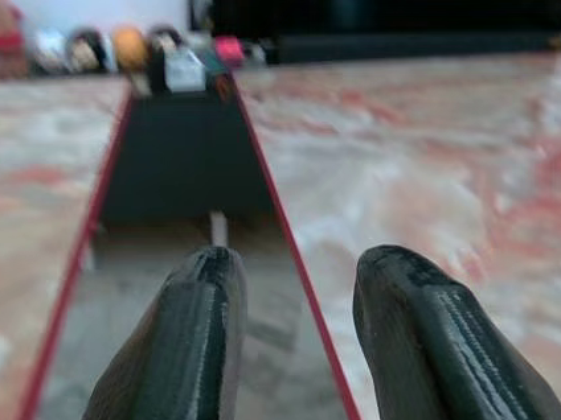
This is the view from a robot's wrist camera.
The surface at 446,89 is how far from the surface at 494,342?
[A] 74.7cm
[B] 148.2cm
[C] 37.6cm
A
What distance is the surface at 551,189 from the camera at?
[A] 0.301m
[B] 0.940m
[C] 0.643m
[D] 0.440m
D
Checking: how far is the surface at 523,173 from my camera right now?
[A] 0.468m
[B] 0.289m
A
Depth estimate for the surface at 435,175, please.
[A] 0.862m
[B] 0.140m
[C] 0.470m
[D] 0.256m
C
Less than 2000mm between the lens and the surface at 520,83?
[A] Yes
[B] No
A
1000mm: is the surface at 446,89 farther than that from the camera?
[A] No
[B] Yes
A
